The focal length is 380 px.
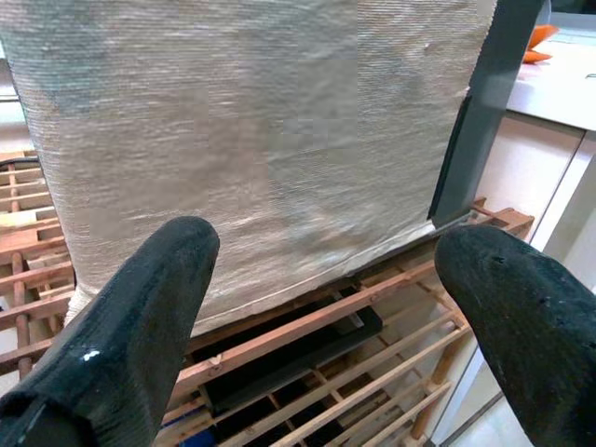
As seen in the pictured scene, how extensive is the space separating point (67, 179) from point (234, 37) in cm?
10.0

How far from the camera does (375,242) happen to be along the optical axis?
1.065ft

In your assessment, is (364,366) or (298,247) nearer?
(298,247)

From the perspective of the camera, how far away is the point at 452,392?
70.2 cm

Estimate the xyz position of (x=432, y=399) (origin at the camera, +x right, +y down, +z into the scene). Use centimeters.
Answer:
(24.7, 32.9, 68.2)

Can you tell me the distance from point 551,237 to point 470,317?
502 millimetres

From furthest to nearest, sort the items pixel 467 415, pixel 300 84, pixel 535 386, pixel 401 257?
pixel 467 415, pixel 401 257, pixel 300 84, pixel 535 386

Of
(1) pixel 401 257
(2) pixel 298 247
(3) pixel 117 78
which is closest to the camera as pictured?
(3) pixel 117 78

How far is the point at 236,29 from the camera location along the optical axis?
0.570 feet

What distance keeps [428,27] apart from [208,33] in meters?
0.15

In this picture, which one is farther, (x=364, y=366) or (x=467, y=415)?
(x=467, y=415)

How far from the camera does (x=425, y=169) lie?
1.057ft

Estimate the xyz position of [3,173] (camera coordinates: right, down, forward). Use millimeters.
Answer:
(-379, -60, 480)

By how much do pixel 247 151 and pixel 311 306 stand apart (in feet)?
0.54

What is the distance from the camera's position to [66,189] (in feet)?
0.56

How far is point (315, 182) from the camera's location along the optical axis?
0.820 feet

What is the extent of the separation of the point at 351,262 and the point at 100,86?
0.22 m

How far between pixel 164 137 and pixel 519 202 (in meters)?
0.49

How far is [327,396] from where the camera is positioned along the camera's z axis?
1.500 feet

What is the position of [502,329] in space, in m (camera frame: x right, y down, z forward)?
(0.042, 0.022, 0.077)

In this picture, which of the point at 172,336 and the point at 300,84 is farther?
the point at 300,84

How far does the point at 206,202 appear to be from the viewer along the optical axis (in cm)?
21.1

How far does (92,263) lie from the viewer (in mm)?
194
